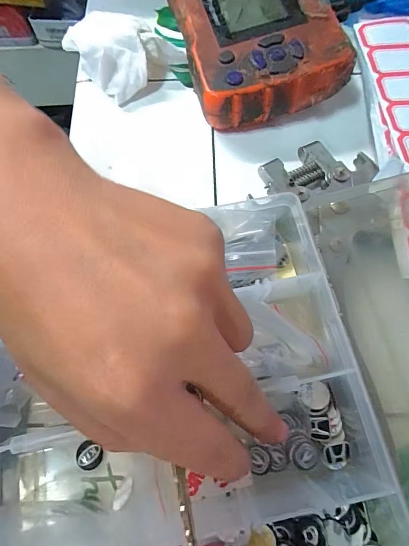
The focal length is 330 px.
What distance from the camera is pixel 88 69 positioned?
0.761ft

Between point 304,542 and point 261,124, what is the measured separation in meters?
0.239

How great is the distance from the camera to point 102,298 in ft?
0.298

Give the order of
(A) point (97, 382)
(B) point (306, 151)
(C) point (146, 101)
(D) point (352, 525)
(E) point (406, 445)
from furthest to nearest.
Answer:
(C) point (146, 101) > (B) point (306, 151) > (E) point (406, 445) > (D) point (352, 525) > (A) point (97, 382)

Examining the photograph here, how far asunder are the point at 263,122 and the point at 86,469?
0.234m

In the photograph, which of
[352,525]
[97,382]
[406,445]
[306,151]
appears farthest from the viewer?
[306,151]

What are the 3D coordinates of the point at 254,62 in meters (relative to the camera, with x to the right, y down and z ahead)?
(0.030, -0.128, 0.204)

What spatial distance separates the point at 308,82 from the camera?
20.2 cm

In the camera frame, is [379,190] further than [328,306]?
Yes

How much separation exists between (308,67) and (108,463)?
0.247 meters

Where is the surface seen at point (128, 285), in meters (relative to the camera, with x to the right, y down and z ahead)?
(-0.021, 0.003, 0.091)

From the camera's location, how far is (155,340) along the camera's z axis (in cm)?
8.7

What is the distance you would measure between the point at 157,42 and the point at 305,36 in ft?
0.324

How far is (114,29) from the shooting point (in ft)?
0.752

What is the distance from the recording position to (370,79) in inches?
8.63

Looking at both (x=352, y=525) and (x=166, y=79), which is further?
(x=166, y=79)

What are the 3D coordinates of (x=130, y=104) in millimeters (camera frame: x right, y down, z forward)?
(-53, -122, 243)

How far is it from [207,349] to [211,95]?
170 mm

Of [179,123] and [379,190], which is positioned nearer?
[379,190]

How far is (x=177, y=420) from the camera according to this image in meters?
0.092

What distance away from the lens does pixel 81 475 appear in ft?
0.542

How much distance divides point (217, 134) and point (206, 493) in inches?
8.46

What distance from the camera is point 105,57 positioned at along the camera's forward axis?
227 mm
